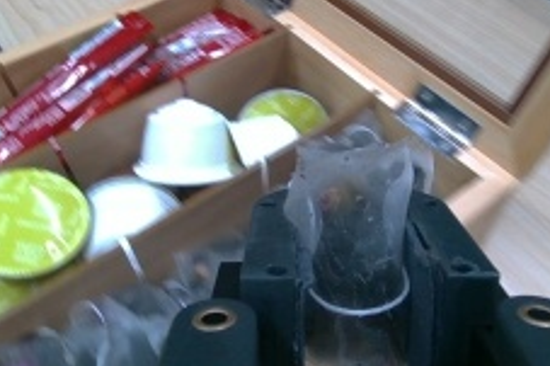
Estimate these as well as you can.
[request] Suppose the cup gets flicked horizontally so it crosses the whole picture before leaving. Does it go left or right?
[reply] right
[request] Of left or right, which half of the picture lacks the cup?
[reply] right
